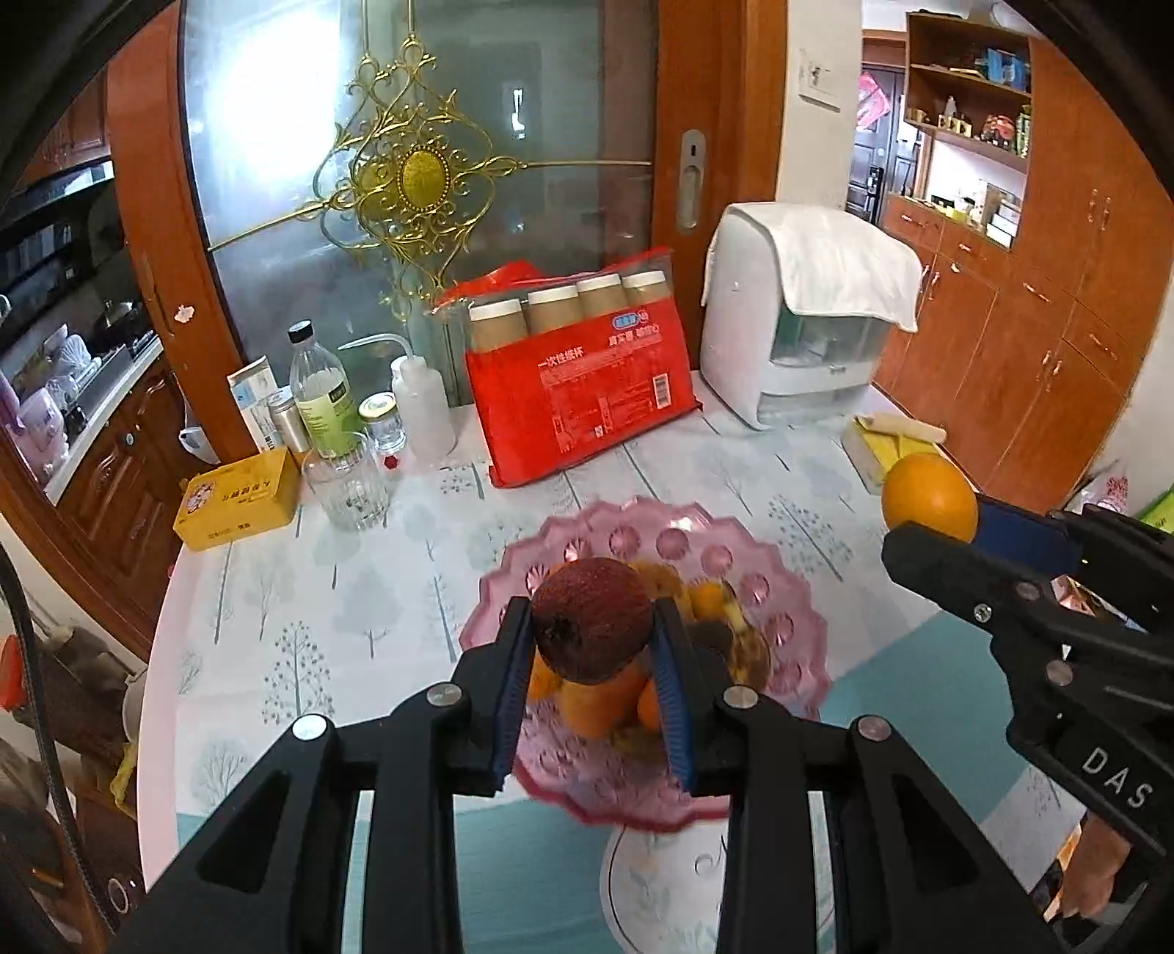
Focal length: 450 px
### Down or up in the picture: which way must the yellow box at x=246, y=498 go to end up at the pink scalloped plastic tray at x=601, y=787?
Down

### Horizontally in the image, is the yellow box at x=246, y=498 on the left or the right of the dark red lychee-like fruit at x=593, y=610?
Left

### In the camera image, is the pink scalloped plastic tray at x=601, y=787 up or down from the dark red lychee-like fruit at x=593, y=610?
Down

### Does the pink scalloped plastic tray at x=601, y=787 have to move farther from or closer to the camera to get to the dark red lychee-like fruit at x=593, y=610?
Closer

### Is the width of the dark red lychee-like fruit at x=593, y=610 larger than 2 centimetres?
Yes

